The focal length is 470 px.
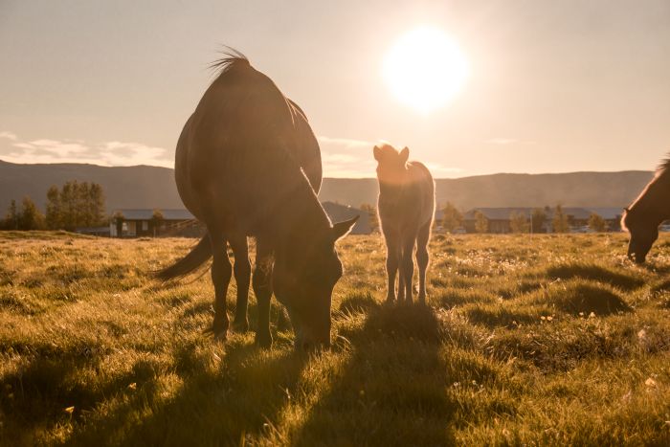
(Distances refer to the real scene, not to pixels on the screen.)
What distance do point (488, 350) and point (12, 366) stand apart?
4.60 metres

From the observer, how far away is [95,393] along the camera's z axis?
12.9 ft

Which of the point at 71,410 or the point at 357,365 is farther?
the point at 357,365

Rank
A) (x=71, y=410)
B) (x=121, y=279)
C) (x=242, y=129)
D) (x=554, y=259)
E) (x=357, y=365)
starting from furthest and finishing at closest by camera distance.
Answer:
(x=554, y=259), (x=121, y=279), (x=242, y=129), (x=357, y=365), (x=71, y=410)

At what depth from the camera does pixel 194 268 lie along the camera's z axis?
7.52 metres

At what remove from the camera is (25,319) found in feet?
21.0

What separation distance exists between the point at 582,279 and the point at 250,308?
21.3 feet

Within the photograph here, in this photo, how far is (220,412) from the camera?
320 centimetres

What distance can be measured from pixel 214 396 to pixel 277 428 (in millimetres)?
778

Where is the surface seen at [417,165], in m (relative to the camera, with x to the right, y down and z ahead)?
(1.72, -1.21, 9.67)

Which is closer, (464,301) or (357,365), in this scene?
(357,365)

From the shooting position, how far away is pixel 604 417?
9.98 feet

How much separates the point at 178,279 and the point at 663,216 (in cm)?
1201

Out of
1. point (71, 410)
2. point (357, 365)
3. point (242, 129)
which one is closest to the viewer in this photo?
point (71, 410)

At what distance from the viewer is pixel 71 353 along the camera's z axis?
4.98 m

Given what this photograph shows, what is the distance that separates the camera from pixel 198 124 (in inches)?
230

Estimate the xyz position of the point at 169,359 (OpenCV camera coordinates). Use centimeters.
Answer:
(-161, 132, 454)

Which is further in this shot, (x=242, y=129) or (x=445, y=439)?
(x=242, y=129)

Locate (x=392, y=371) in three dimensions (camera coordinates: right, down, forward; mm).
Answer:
(488, 1251, 3930)

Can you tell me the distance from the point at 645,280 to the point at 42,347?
33.8 ft

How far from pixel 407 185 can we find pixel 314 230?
418cm

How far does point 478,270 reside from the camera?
11555 millimetres

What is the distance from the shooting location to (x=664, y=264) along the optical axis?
434 inches
